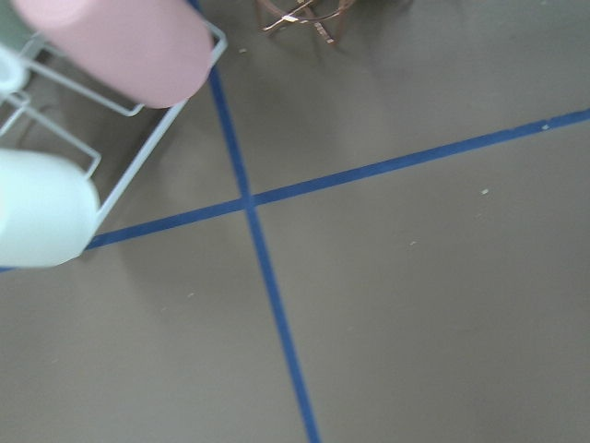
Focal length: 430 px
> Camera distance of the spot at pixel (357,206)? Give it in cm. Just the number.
36.3
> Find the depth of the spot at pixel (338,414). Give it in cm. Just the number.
35.8
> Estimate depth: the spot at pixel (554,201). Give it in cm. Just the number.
36.4
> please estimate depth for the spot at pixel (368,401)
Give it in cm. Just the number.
35.8
